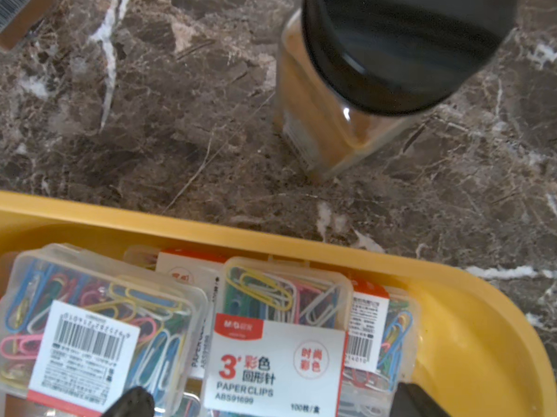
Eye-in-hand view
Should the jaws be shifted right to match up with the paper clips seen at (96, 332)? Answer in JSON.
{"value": false}
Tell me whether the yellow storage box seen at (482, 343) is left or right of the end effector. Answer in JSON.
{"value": "right"}
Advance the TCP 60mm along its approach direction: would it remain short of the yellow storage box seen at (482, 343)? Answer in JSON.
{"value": false}
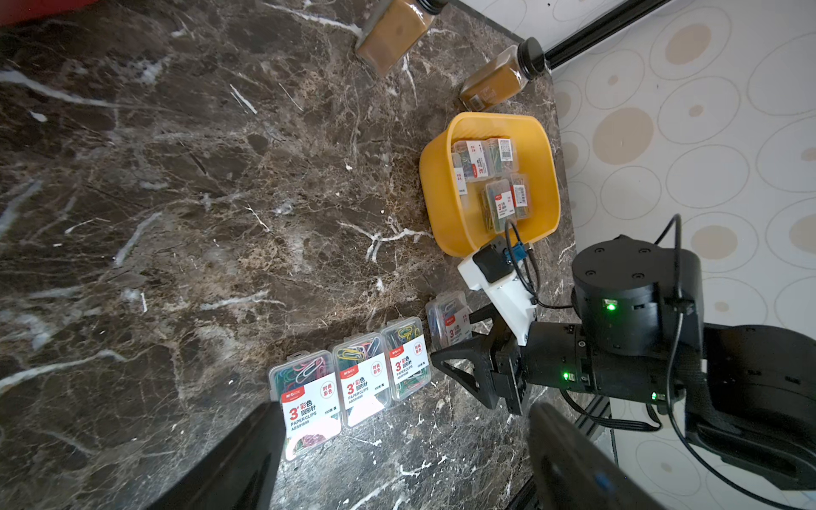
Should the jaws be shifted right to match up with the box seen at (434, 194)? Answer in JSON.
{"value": true}
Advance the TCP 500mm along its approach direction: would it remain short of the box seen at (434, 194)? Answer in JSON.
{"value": false}
